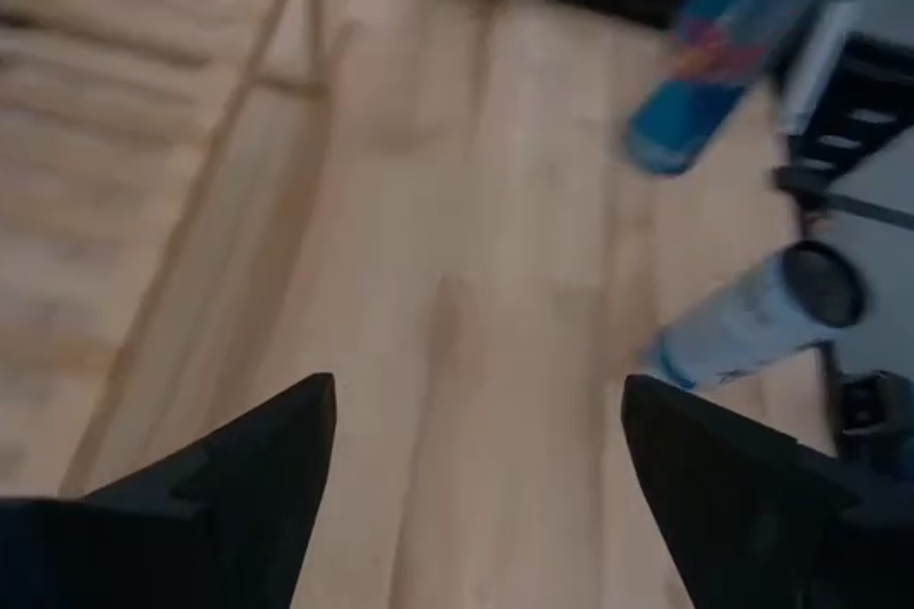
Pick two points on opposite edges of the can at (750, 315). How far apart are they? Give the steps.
True size ≈ 5.2 cm
Edge pixels: (734, 283), (773, 361)
Size in pixels = √((773 - 734)² + (361 - 283)²) = 87 px
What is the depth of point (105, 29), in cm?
26.1
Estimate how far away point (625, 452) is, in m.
0.403
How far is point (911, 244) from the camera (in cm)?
187.2
